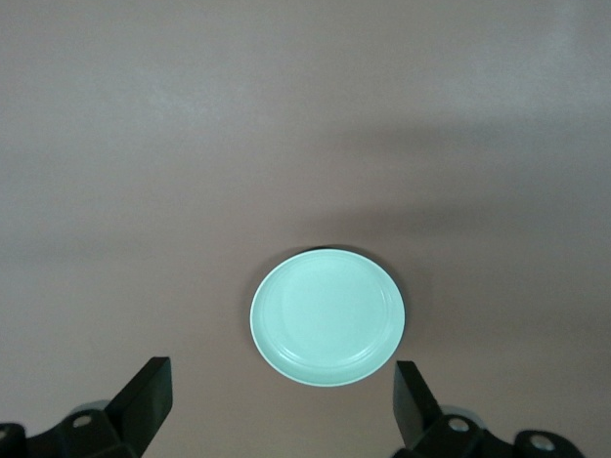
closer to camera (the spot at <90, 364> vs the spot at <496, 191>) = the spot at <496, 191>
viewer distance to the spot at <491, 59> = 428 mm
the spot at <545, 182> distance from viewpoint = 465 mm
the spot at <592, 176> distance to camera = 463 mm
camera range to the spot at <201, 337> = 527 mm
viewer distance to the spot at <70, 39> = 426 mm
